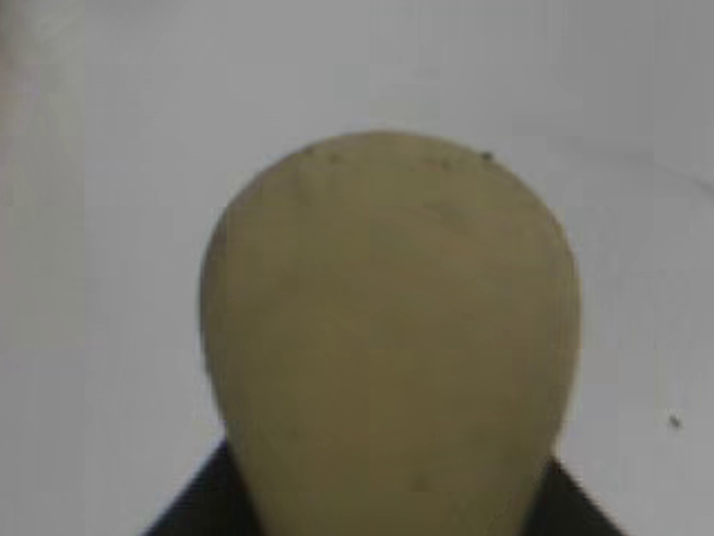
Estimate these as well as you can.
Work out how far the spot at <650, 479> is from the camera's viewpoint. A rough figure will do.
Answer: About 33 cm
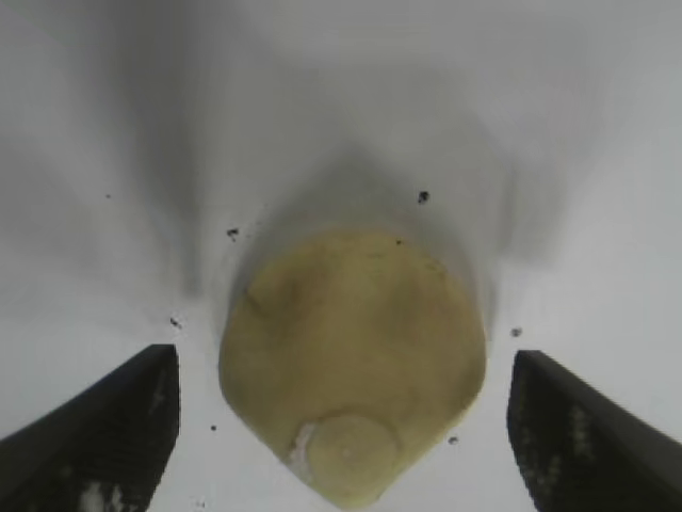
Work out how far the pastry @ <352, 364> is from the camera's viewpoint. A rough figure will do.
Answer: About 11 cm
